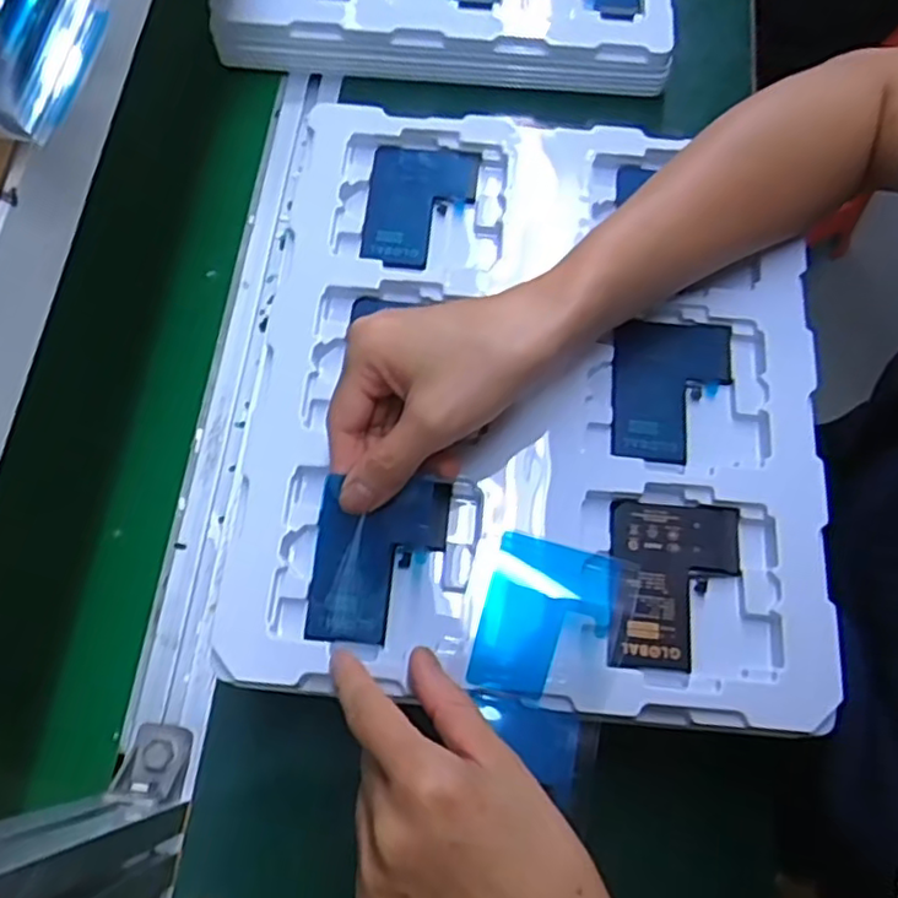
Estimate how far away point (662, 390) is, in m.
0.377
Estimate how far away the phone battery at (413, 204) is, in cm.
41.8
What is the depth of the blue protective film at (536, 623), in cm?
33.1
